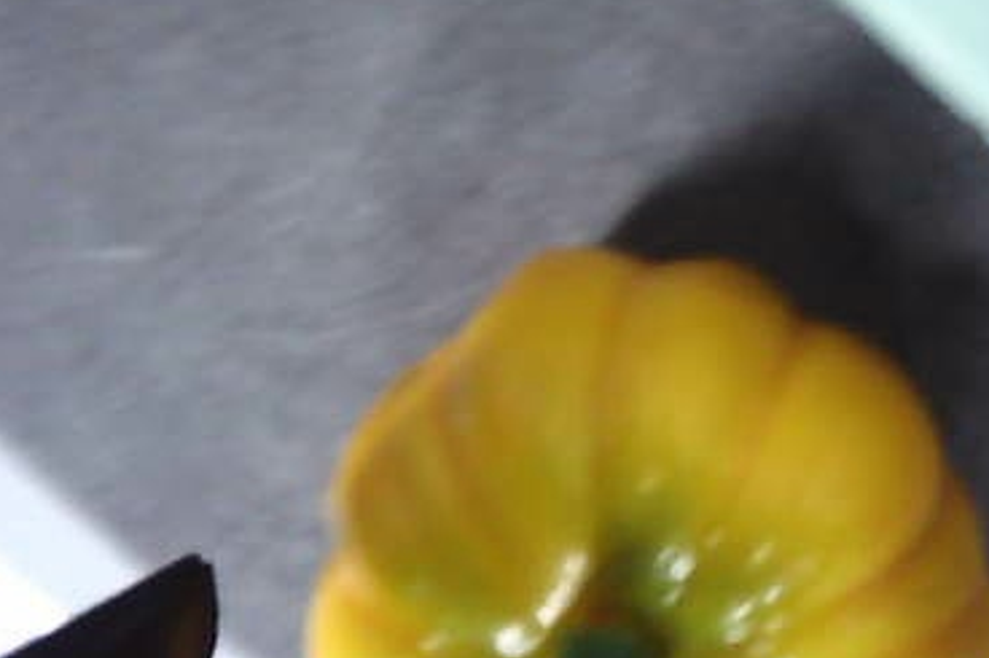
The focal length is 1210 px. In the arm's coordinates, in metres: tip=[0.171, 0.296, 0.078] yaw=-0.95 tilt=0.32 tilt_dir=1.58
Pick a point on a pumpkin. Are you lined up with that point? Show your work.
Pumpkin: pixel (659, 589)
Going straight down, the gripper lands at: (667, 586)
Gap right in the picture ≈ -0.001 m
Gap up in the picture ≈ -0.001 m
Picture right, in the arm's axes = (cos(yaw), sin(yaw)) = (cos(-0.95), sin(-0.95)) = (0.582, -0.813)
Picture up, in the arm's axes = (-sin(yaw), cos(yaw)) = (0.813, 0.582)
Move = gap right × picture right + gap up × picture up = -0.001 × (0.582, -0.813) + (-0.001) × (0.813, 0.582) = (-0.001, 0.000) m
New position = tip + move = (0.171, 0.296) + (-0.001, 0.000) = (0.170, 0.296) m
Length of the move = √((-0.001)² + 0.000²) = 0.001 m
Lined up (within 0.02 m)? 0.001 < 0.02, so yes
